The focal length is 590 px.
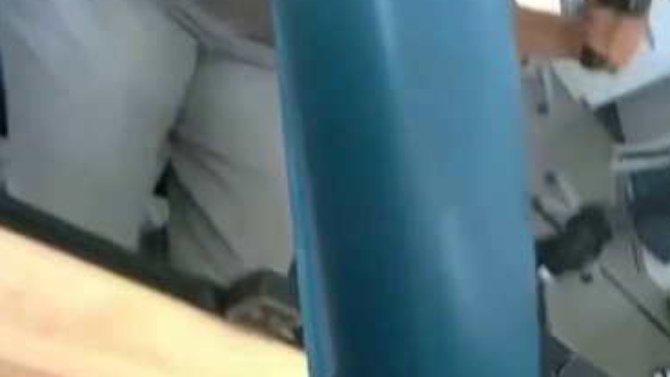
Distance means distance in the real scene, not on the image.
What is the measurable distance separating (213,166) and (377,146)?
61.9cm

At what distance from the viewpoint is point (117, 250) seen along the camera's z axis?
41.5 cm

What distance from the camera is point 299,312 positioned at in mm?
440

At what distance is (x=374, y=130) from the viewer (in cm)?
5.4

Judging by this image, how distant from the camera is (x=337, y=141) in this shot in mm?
56

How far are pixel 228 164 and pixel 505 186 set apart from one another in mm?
613

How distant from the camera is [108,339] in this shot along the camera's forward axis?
1.270 feet

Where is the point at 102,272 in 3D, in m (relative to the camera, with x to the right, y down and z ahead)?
(-0.149, 0.055, 0.400)

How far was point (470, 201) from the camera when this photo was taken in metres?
0.054

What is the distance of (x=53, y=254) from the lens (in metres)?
0.381

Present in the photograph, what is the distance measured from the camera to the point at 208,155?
2.165 feet

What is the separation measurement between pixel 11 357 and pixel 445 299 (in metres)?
0.357

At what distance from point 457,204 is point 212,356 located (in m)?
0.415

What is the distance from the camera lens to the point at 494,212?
0.055m

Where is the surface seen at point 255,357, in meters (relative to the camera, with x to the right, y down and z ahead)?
(-0.060, 0.131, 0.464)

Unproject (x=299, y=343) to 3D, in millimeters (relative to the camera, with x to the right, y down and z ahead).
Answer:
(-29, 130, 500)

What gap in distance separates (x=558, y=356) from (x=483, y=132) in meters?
0.035

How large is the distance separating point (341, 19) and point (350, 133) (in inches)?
0.42
